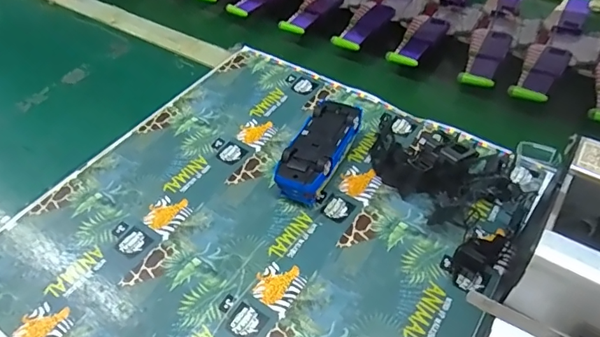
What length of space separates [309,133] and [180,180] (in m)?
0.149

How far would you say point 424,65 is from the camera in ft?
2.240

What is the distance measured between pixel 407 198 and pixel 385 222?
41mm

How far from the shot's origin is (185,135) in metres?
0.557

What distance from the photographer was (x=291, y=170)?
0.458m

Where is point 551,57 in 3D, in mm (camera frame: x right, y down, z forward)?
(322, -142, 596)

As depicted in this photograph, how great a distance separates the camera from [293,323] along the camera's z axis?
0.394 metres

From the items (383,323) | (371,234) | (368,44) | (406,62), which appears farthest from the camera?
(368,44)

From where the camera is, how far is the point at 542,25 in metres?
0.668

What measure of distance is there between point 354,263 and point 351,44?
1.112 feet

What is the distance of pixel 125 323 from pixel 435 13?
1.955 ft

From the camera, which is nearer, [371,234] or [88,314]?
[88,314]

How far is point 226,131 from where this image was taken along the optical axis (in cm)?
56.0

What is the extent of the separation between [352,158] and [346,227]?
0.307 ft

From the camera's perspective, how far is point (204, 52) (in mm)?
678

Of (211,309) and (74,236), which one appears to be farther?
(74,236)

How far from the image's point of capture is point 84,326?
0.396 metres

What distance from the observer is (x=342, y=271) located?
1.399 feet

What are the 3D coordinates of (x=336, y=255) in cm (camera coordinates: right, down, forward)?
(3.4, 8.2, 43.8)

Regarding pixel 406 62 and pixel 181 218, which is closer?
pixel 181 218

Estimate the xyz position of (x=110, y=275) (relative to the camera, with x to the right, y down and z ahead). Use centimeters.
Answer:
(-17.5, 9.8, 43.0)

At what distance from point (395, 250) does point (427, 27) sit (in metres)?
0.367

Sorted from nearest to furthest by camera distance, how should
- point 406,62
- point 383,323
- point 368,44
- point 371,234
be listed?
point 383,323, point 371,234, point 406,62, point 368,44
